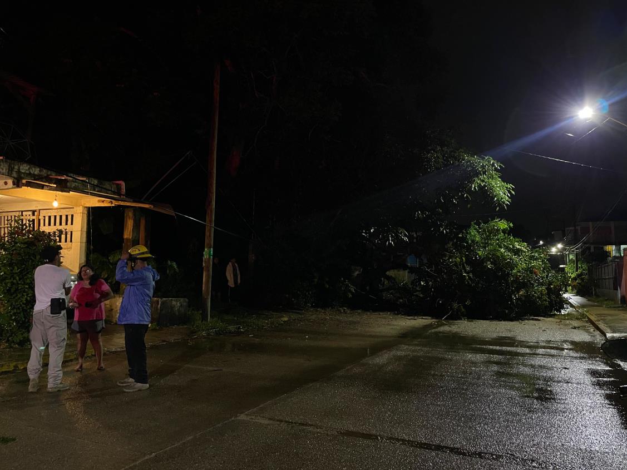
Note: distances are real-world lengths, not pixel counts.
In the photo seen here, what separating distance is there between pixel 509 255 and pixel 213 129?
1154cm

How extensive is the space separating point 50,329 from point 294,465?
3.90m

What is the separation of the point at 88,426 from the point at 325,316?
12077mm

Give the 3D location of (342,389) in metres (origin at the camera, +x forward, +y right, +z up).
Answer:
(6.53, 0.39, -2.03)

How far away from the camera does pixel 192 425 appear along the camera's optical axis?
5.03m

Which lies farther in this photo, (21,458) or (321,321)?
(321,321)

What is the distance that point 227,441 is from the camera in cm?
455

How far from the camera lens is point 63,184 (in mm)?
10036

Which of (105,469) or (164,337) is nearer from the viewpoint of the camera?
(105,469)

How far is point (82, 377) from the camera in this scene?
7.18 m

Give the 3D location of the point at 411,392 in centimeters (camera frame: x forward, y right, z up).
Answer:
(644, 127, -204)

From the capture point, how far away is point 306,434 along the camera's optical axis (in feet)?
15.6

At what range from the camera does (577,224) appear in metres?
49.6

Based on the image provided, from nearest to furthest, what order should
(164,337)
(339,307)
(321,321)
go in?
(164,337), (321,321), (339,307)

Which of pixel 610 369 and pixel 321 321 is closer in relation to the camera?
pixel 610 369

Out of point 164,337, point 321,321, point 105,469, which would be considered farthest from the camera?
point 321,321

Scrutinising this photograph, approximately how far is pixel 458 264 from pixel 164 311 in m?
10.9

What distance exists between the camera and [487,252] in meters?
18.4

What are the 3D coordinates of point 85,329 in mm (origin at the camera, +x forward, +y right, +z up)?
(7520, -3437, -1429)

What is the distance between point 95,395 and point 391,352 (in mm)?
5405

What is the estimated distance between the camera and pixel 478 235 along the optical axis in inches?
762

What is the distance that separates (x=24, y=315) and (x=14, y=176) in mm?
2593

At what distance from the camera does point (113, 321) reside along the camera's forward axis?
12.3 m
